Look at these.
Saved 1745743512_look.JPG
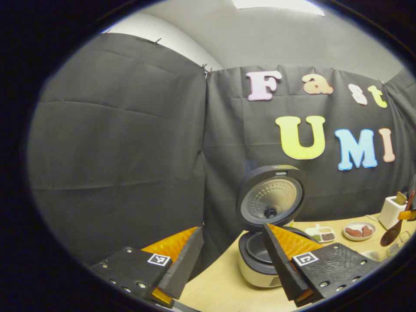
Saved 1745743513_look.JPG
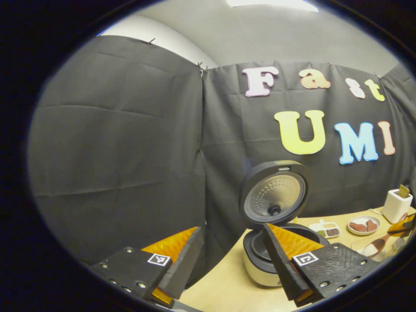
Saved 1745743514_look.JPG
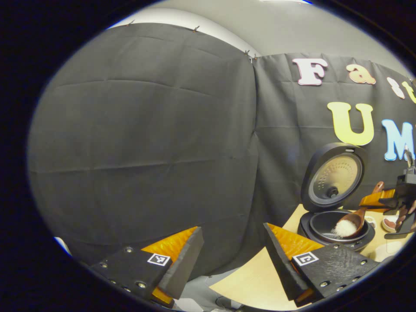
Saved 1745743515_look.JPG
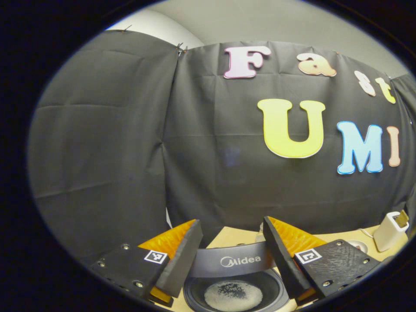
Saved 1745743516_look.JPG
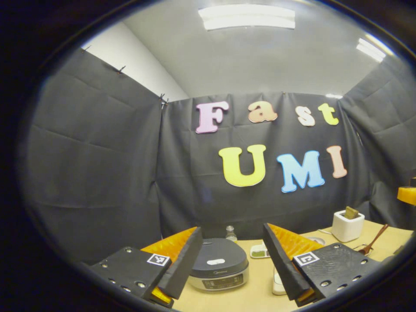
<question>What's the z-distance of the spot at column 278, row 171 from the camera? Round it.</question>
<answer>About 89cm.</answer>
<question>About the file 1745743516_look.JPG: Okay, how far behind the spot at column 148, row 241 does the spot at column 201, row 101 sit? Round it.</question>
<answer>About 56cm.</answer>
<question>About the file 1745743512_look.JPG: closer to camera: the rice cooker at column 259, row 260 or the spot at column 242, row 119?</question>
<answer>The rice cooker at column 259, row 260.</answer>
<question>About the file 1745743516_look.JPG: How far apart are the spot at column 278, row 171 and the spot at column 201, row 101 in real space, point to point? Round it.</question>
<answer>About 104cm.</answer>
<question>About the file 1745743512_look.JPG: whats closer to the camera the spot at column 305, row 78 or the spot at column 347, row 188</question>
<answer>The spot at column 347, row 188.</answer>
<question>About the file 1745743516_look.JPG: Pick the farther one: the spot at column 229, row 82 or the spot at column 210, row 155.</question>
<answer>The spot at column 229, row 82.</answer>
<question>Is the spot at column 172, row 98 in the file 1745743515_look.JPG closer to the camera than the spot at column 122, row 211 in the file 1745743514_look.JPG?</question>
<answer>No.</answer>
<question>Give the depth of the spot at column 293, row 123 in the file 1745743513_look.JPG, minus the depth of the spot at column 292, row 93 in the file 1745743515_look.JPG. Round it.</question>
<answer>19cm.</answer>
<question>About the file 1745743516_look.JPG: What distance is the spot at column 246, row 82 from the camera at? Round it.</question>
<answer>About 272cm.</answer>
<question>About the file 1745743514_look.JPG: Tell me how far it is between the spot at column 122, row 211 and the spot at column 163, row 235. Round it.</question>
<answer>About 23cm.</answer>
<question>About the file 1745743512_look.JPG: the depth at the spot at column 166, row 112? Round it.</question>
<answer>About 81cm.</answer>
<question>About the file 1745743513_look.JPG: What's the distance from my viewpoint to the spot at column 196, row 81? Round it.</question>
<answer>About 108cm.</answer>
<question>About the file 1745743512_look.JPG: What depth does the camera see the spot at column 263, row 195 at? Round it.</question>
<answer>About 37cm.</answer>
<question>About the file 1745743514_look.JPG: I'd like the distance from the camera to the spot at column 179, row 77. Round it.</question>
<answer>About 60cm.</answer>
